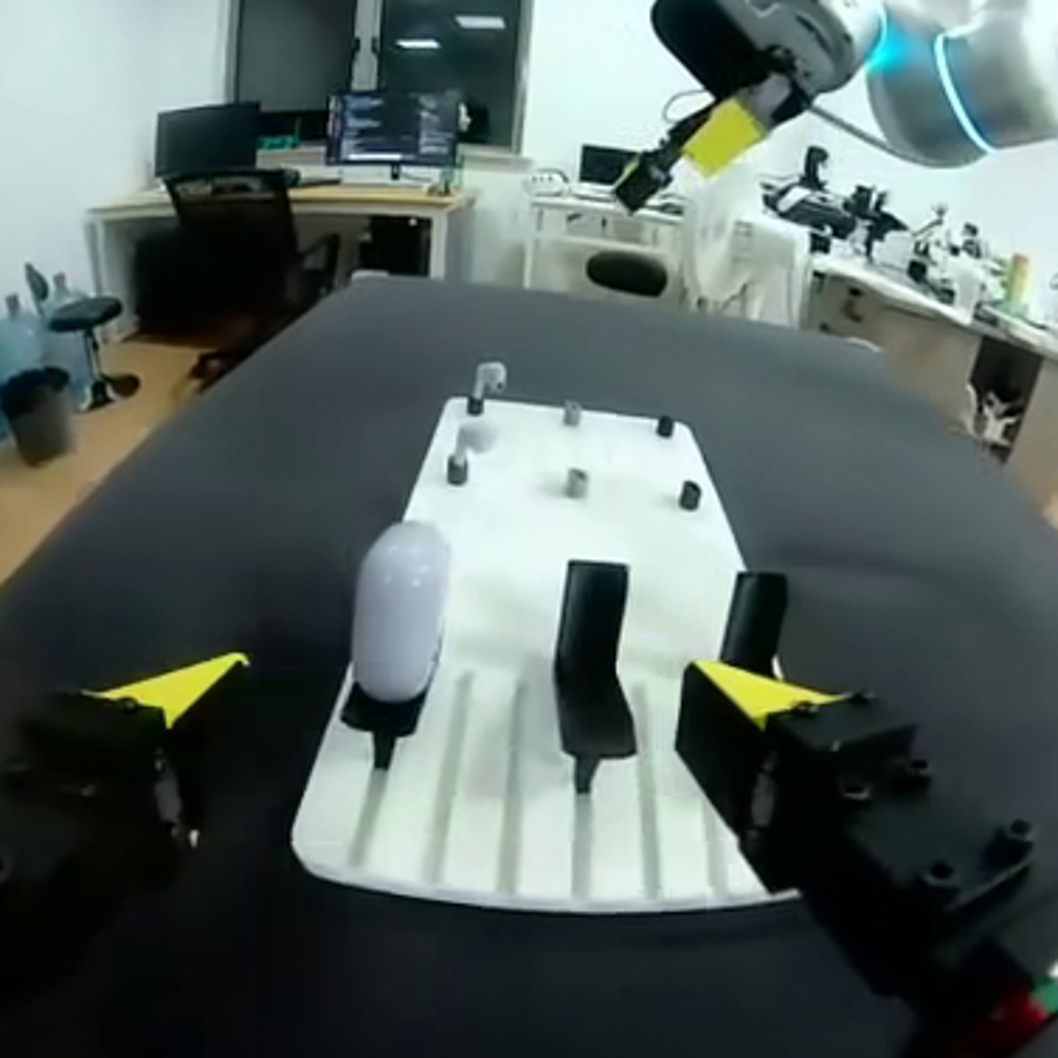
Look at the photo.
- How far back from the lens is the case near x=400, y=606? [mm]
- about 154 mm
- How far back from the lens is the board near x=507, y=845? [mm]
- about 134 mm
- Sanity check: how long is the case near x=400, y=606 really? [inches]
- about 2.0 in
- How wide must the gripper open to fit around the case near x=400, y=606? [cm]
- about 2.5 cm
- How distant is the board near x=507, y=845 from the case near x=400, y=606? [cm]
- about 7.4 cm
